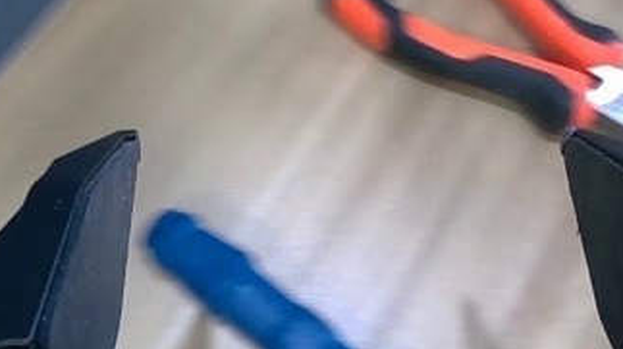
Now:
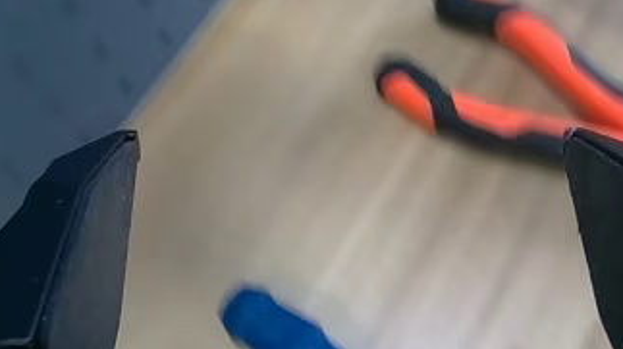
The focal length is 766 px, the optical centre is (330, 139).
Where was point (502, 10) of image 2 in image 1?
out of view
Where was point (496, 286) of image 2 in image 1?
[440, 220]
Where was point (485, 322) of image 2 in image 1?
[426, 258]
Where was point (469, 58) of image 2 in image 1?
out of view
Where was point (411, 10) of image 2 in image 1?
out of view
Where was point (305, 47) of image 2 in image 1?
out of view
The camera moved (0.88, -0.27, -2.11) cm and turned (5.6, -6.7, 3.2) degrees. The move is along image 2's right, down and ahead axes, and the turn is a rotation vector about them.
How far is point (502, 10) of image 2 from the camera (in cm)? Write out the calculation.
In image 1: out of view, so can't triangulate
Depth ≈ 28.1 cm
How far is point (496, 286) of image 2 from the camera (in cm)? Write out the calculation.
In image 1: (440, 220)
Lens distortion: small
Without the rotation = (440, 220) rotated by (-5.6, 6.7, -3.2) degrees = (543, 291)
Shift in x = 543 - 496 = 47 px
Pixels from centre = 543 - 330 = 213 px
Depth = (focal length * move right - pixels from centre * move ahead) / shift = (766 * 0.88 - 213 * (-2.11)) / 47 = (674.08 - (-449.43)) / 47 = 1123.51 / 47 = 23.9 cm
